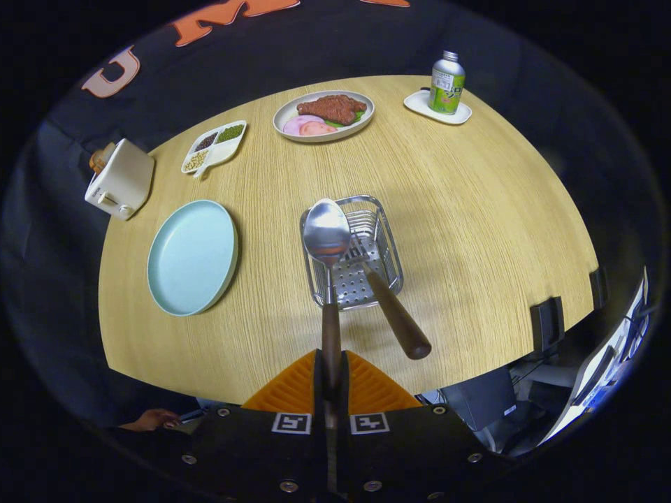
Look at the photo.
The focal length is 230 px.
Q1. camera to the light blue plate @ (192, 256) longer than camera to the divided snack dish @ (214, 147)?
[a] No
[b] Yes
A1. a

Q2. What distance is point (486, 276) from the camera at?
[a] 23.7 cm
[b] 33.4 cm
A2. a

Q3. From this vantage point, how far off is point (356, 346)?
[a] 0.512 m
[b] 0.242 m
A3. b

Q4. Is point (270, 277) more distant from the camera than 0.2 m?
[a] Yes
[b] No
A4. a

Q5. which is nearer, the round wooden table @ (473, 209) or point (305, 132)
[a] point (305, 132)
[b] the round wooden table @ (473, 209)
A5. b

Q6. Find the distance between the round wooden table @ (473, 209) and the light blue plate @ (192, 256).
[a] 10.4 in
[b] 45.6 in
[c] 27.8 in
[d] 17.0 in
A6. d

